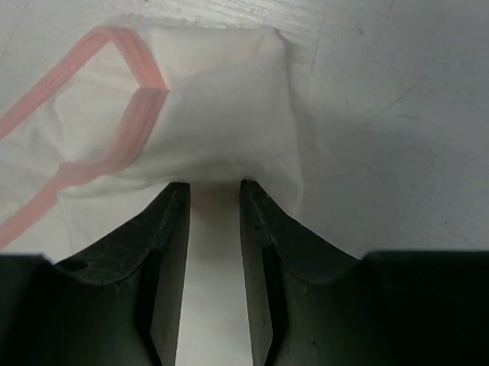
the pink edging left/right from fingers (inches; positive means right): -0.9
the pink edging depth estimate (inches): 6.2
